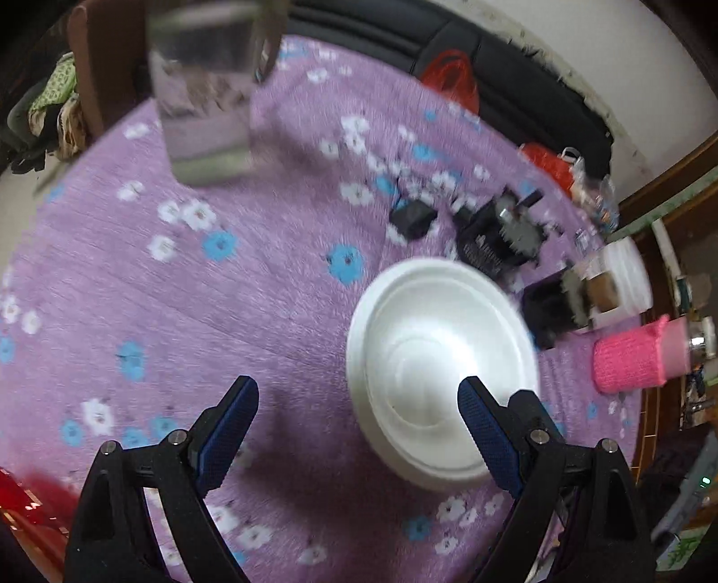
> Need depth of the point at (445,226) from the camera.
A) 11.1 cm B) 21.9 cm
B
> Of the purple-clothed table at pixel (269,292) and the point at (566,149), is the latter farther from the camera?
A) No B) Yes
B
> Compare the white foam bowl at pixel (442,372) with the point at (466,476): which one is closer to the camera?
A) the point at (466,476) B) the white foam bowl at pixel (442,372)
A
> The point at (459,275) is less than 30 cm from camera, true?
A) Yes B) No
A
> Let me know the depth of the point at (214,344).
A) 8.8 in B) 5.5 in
B
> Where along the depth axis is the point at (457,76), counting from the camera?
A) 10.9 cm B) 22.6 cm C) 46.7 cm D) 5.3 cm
C
